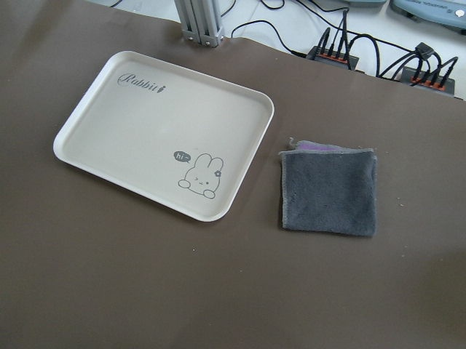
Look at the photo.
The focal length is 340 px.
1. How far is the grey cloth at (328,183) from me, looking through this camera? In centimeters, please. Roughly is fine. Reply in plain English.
The distance between the lens and the grey cloth at (328,183) is 47 centimeters.
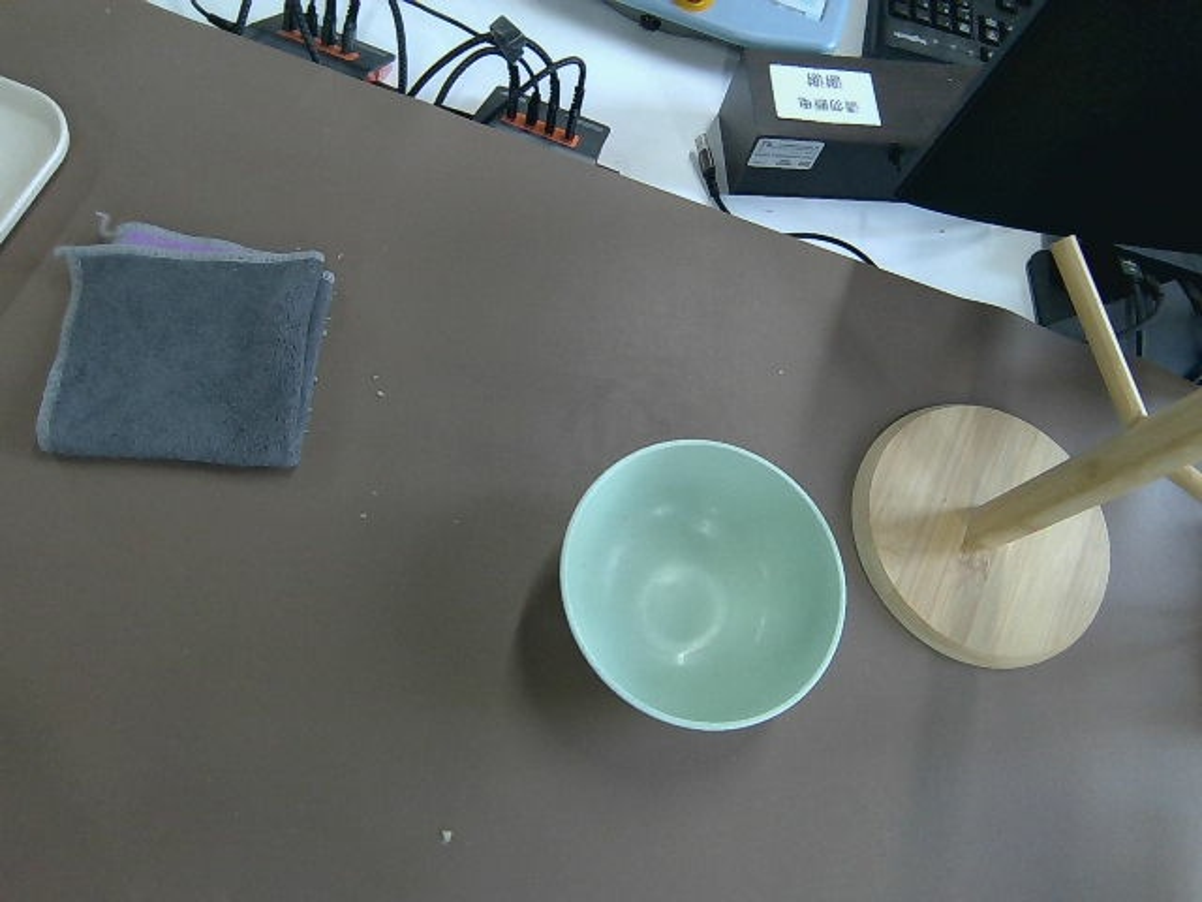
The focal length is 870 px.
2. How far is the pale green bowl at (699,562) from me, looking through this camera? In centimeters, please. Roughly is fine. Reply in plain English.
The distance between the lens and the pale green bowl at (699,562) is 45 centimeters.
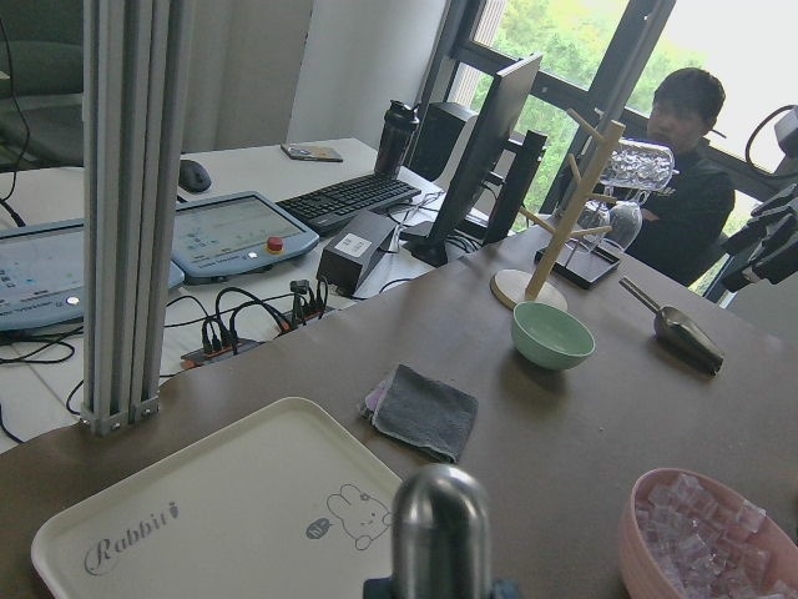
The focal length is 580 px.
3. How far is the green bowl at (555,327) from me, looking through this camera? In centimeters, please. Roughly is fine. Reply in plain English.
The distance between the lens and the green bowl at (555,327) is 94 centimeters.
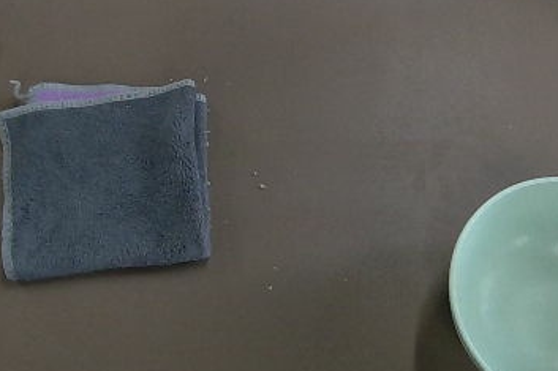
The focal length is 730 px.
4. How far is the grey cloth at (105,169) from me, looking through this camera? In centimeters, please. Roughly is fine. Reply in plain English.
The distance between the lens and the grey cloth at (105,169) is 46 centimeters.
